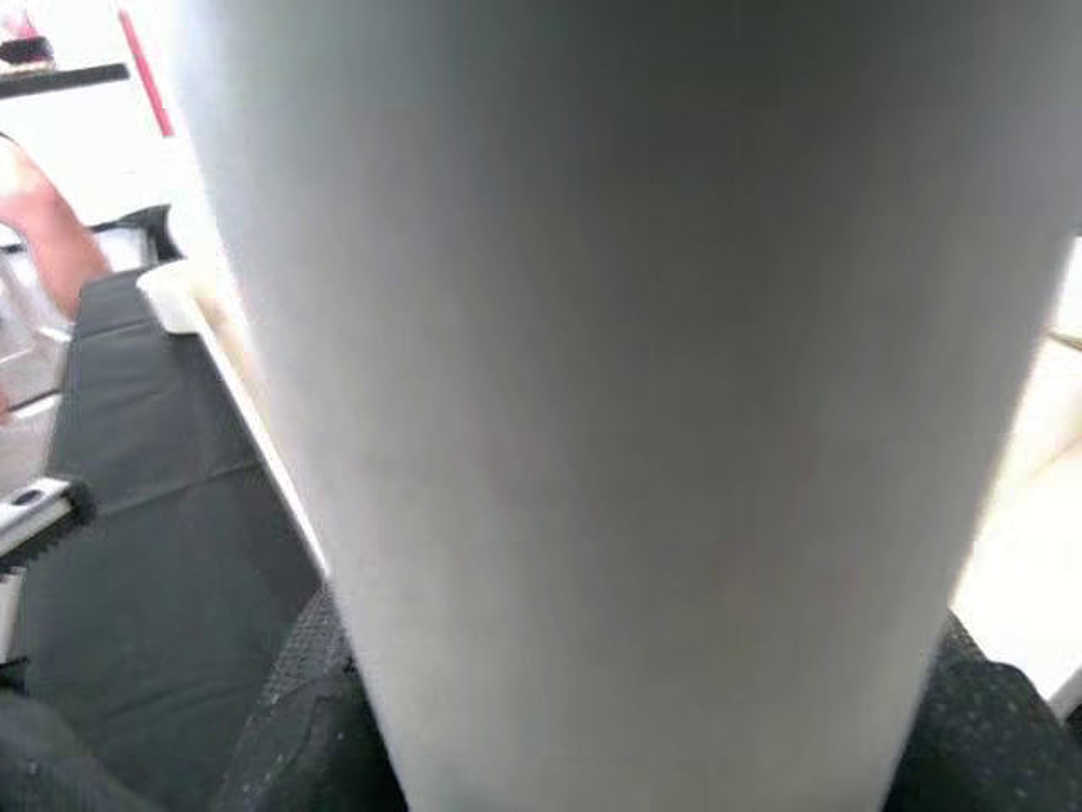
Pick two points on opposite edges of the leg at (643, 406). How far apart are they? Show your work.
Real size ≈ 5.8 cm
Edge pixels: (271, 406), (1016, 406)
Size in pixels = 1016 - 271 = 745 px
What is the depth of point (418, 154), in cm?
4.1
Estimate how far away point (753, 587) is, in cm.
5.0
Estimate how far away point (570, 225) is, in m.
0.04
